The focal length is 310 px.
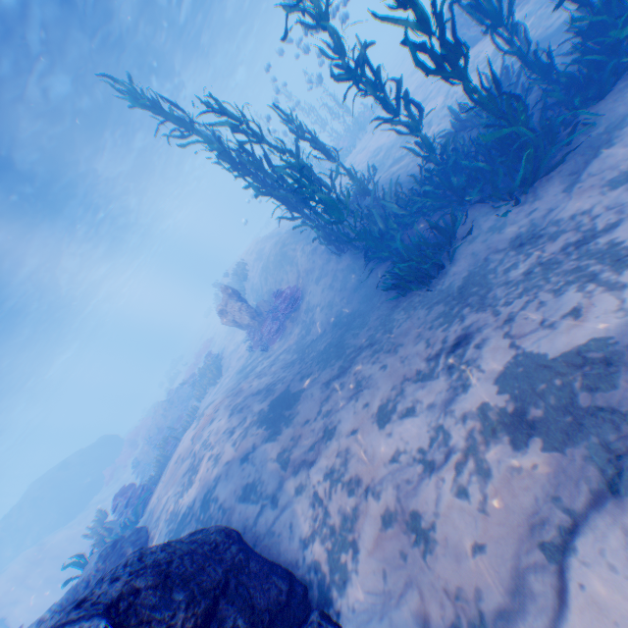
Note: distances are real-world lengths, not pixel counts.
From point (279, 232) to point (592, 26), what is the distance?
56.7ft

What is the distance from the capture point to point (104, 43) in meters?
14.0

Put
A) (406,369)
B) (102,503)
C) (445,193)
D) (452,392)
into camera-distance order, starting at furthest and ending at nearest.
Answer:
(102,503) > (445,193) > (406,369) > (452,392)

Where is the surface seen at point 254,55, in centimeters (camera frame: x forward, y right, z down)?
(3781, -715, -3114)

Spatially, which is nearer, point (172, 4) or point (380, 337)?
point (380, 337)

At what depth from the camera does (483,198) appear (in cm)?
679

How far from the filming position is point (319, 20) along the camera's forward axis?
6.46 m

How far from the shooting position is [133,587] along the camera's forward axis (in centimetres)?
296

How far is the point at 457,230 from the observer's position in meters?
7.06

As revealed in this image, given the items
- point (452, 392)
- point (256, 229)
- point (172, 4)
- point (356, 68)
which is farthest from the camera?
point (256, 229)

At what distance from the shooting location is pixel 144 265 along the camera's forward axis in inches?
2194

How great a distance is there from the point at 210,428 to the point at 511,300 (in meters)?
7.96

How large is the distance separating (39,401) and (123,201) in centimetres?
3671

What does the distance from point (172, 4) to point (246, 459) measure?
75.2 feet

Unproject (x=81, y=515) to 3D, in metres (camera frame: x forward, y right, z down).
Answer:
(21.33, -15.76, 13.70)

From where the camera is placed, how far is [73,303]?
105ft

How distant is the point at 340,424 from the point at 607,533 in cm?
343

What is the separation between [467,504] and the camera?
289 cm

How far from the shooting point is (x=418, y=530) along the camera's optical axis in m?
3.18

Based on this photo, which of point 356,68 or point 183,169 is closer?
point 356,68

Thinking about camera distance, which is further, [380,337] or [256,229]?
[256,229]

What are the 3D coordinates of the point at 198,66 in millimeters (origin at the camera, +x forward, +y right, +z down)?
(24766, -9094, -19542)

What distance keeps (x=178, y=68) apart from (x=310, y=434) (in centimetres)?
2681
